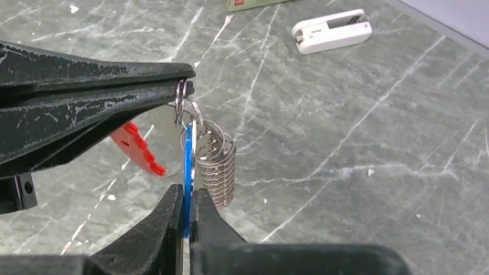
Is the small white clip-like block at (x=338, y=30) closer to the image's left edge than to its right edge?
No.
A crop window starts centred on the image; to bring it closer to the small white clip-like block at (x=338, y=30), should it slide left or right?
Right.
